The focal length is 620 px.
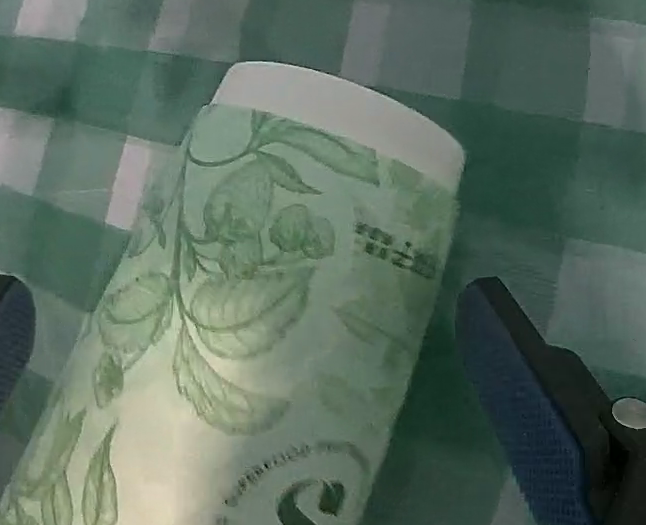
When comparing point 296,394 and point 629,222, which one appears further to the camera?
point 629,222

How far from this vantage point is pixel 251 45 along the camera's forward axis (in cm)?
18.0

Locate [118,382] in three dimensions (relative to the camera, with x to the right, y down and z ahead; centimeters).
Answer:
(-3.4, 2.2, 10.2)

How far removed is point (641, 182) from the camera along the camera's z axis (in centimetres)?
14.4

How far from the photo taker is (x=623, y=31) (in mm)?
145

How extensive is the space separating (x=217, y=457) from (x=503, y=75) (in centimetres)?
11.9

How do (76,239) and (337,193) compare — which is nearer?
(337,193)

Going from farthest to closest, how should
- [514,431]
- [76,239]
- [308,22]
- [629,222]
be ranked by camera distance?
1. [76,239]
2. [308,22]
3. [629,222]
4. [514,431]

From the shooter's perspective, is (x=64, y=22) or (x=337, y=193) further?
(x=64, y=22)

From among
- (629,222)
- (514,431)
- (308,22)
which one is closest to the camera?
(514,431)

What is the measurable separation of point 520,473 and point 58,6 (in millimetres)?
219

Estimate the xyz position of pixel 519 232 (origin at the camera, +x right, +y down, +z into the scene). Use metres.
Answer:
(0.050, -0.006, 0.154)

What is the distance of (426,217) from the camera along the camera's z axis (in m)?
0.117

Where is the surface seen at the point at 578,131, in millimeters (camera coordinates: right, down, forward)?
(67, -31, 149)

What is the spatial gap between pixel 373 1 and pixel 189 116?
6.7cm

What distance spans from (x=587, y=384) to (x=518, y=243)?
70mm

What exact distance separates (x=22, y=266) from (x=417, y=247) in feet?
0.503

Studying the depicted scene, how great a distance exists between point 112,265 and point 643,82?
0.167 meters

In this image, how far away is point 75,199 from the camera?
0.650ft

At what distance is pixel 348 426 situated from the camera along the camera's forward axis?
0.108 metres

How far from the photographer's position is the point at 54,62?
0.205 metres

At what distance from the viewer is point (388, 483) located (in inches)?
6.35

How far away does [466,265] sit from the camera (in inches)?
6.21
